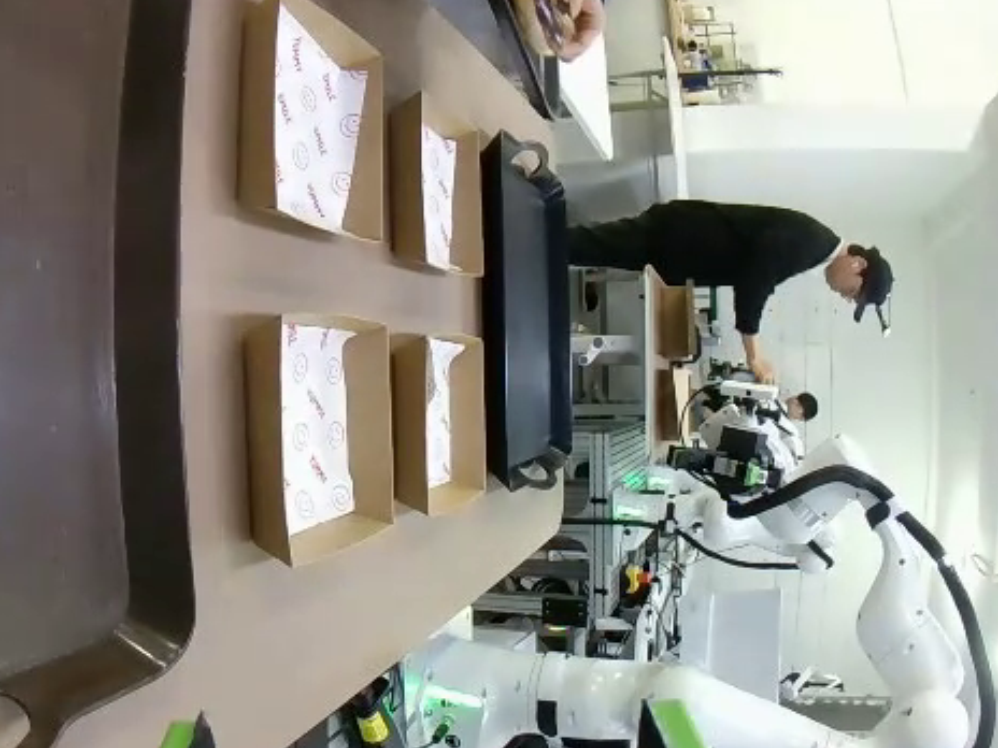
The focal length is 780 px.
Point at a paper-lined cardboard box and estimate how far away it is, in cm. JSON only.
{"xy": [278, 383], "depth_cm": 41.8}
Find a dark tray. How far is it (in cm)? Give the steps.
Location: (528, 329)
Endpoints: (521, 142), (530, 484)
Size in pixels = √((530 - 521)² + (484 - 142)²) = 342 px
Actual size ≈ 41.1 cm
Distance = focal length · actual size / size in pixels = 780 · 41.1 / 342 = 93.7 cm
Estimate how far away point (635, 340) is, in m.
2.41
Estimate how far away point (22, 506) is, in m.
0.28
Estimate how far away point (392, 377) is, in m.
0.60
